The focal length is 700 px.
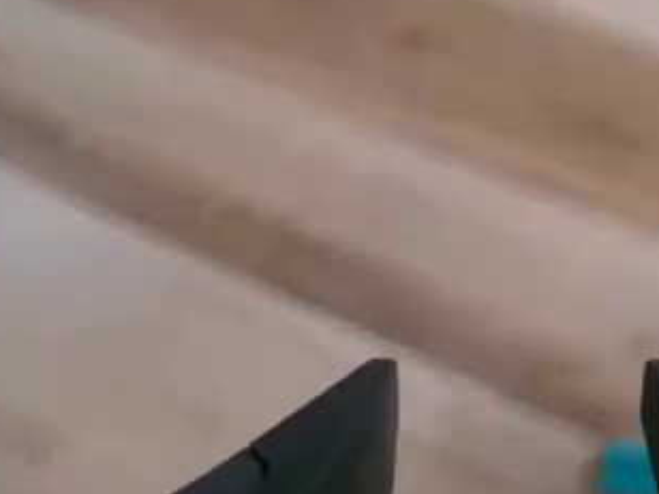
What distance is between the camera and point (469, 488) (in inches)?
5.44

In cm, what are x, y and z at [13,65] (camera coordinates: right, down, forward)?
(-8.1, -4.7, 20.3)

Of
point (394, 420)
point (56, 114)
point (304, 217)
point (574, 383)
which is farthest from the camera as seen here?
point (56, 114)

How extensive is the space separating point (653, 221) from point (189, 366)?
0.354 ft

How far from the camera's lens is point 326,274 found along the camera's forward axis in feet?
0.527

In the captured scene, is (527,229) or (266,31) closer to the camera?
(527,229)

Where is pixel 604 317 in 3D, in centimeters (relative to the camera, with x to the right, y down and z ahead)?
(5.8, 1.5, 13.9)

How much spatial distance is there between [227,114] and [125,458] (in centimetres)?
8.3

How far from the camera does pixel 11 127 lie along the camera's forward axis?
0.648 feet

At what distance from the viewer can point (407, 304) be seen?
153 mm

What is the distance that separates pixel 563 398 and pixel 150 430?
0.091 m

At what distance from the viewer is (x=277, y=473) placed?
2.72 inches

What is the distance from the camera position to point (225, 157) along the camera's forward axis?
0.579ft

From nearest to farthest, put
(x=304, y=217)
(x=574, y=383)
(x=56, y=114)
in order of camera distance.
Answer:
(x=574, y=383), (x=304, y=217), (x=56, y=114)

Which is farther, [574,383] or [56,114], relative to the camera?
[56,114]

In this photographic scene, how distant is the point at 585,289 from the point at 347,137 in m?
0.066

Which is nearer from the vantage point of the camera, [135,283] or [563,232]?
[563,232]

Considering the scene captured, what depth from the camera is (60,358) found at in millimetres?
175

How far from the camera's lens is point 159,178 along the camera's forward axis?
181 millimetres

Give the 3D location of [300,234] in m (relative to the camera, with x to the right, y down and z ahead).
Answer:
(-0.006, -0.003, 0.165)

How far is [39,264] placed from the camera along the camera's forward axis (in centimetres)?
18.4

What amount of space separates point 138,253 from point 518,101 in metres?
0.097
